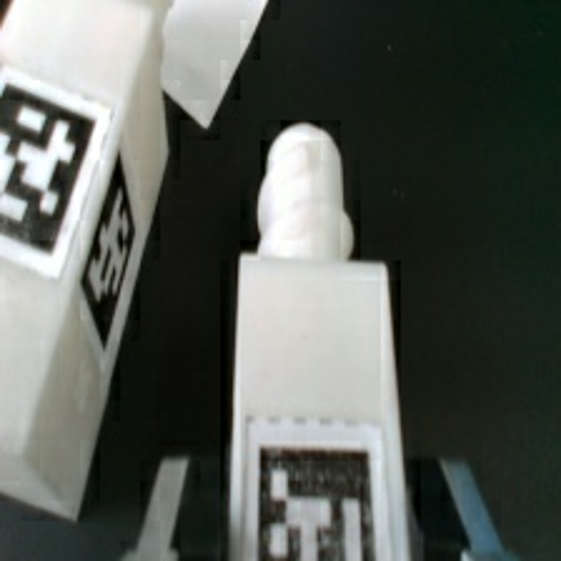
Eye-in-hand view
Q1. Could you estimate how far the point at x=494, y=51 is from the camera? A rough figure will do.
A1. 16 cm

Q2. Which of the point at x=467, y=437 and the point at x=477, y=199 is at the greater distance from the camera?
A2. the point at x=477, y=199

Q3. Depth of the point at x=391, y=131 from the viewer? A rough figure will do.
A3. 14 cm

Q4. I want to know how far the point at x=386, y=113 is from the camera. A rough figure will do.
A4. 14 cm

Q5. If I'm looking through this camera, how far away is the point at x=351, y=33? A rough figure will do.
A5. 15 cm

Q6. Say the depth of the point at x=276, y=101. A rough figure will do.
A6. 13 cm

Q7. For the log: distance between the point at x=386, y=113 and the point at x=276, y=101? A rough figure will do.
A7. 4 cm

